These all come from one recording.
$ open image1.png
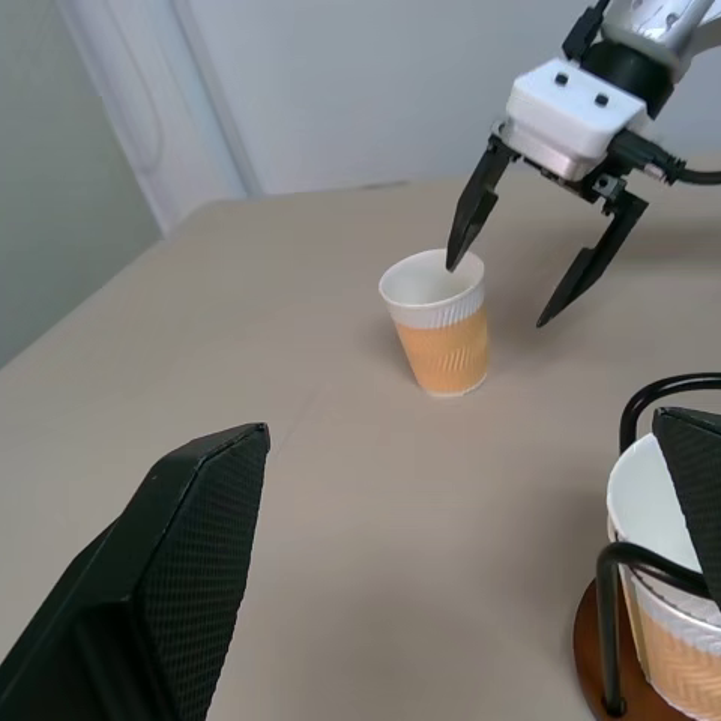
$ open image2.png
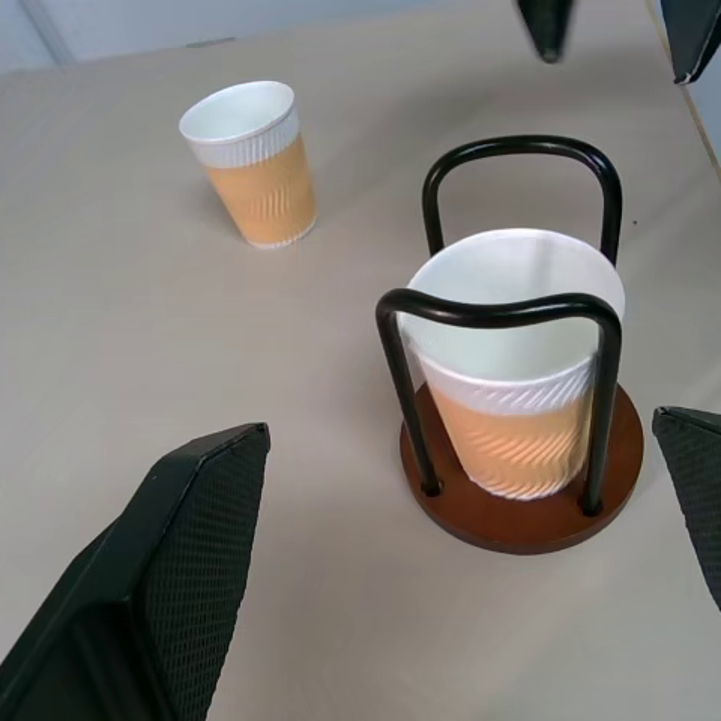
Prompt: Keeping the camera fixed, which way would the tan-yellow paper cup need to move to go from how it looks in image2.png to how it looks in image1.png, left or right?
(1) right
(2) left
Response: (1)

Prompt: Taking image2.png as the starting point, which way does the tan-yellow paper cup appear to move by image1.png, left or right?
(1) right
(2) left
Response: (1)

